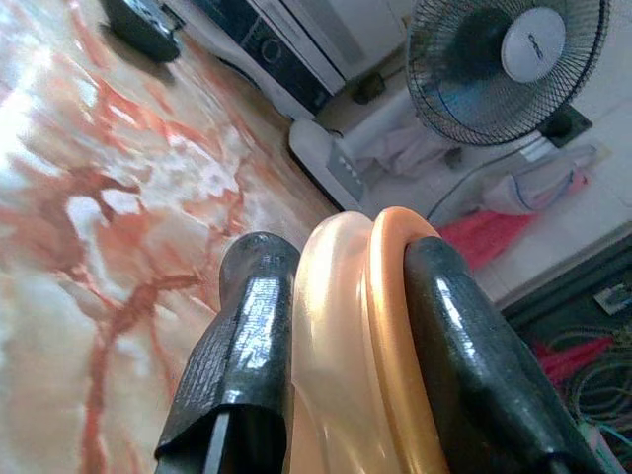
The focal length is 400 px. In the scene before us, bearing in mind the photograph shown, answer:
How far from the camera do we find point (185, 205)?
31.9 centimetres

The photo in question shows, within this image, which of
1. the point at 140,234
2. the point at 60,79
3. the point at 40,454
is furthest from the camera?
the point at 60,79

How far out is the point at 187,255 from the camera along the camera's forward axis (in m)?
0.281

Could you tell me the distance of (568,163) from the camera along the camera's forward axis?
78.9 cm

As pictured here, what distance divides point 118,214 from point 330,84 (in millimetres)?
943

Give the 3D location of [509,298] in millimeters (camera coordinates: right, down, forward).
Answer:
(430, 141, 896)

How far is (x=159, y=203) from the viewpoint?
0.292m

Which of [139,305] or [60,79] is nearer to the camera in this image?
[139,305]

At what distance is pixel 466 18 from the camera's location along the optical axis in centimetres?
65.2

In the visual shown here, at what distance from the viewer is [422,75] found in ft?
2.269

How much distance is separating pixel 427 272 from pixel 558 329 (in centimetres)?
94.4

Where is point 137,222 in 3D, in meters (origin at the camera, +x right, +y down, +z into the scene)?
(-0.119, -0.009, 0.259)

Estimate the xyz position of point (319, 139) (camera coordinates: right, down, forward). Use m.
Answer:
(0.000, -0.181, 0.745)

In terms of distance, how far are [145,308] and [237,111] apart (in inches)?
18.12

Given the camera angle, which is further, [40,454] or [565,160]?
[565,160]

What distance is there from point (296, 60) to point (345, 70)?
5.94 inches

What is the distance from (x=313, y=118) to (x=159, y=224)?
901 mm

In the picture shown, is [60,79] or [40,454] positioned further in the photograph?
[60,79]

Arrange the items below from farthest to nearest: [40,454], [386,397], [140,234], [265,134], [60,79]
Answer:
[265,134] → [60,79] → [140,234] → [40,454] → [386,397]

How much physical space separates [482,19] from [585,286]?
57.6cm

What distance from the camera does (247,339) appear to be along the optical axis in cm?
6.2

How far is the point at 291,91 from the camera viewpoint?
1016mm

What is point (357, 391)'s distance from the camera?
6.3cm
